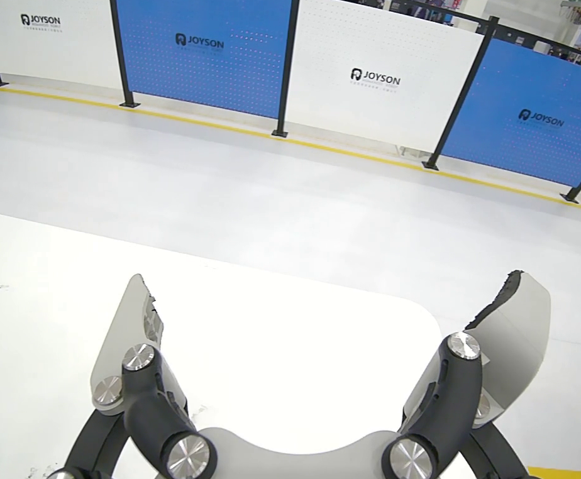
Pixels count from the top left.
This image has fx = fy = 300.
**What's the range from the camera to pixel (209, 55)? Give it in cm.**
The estimated depth of pixel (209, 55) from the camera is 237.5 centimeters.

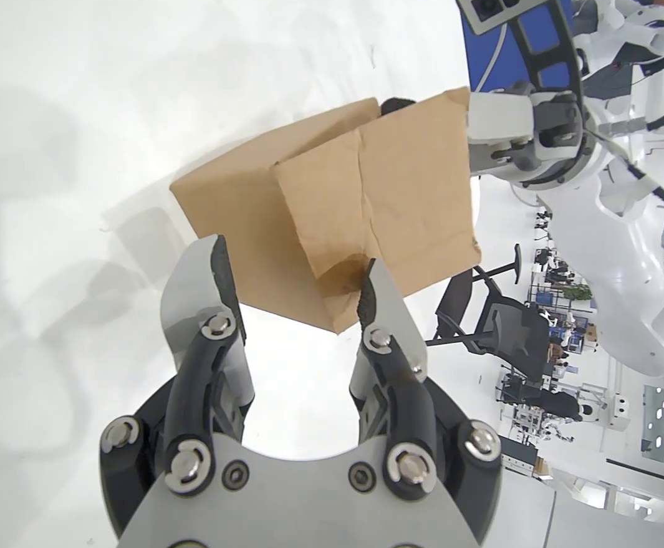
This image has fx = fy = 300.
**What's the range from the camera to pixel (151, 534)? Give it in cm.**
The estimated depth of pixel (151, 534) from the camera is 4.7 centimeters.

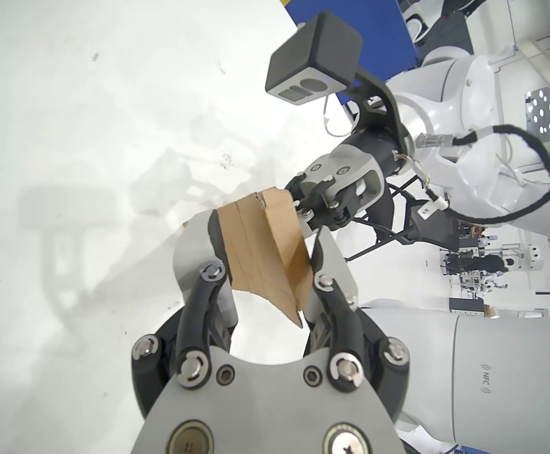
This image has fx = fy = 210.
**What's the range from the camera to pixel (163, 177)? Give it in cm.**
The estimated depth of pixel (163, 177) from the camera is 22.1 centimeters.

